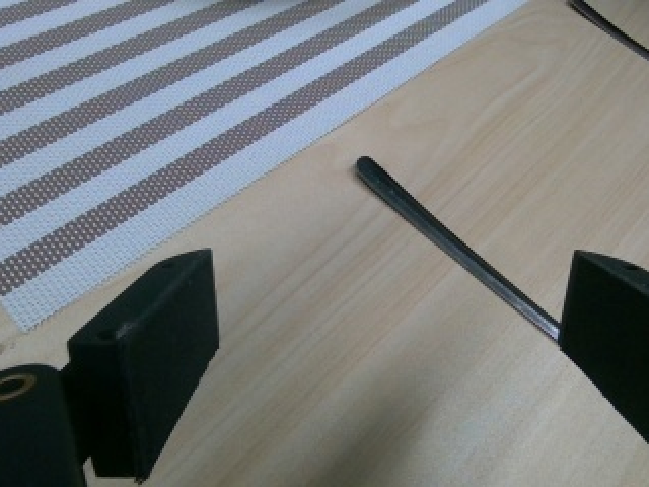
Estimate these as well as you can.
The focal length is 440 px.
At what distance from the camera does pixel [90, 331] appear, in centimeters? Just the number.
6.6
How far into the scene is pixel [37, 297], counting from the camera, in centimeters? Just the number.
14.2
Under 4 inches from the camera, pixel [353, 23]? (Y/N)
N
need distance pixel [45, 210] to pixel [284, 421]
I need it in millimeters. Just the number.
108
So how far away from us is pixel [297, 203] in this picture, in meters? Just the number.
0.167
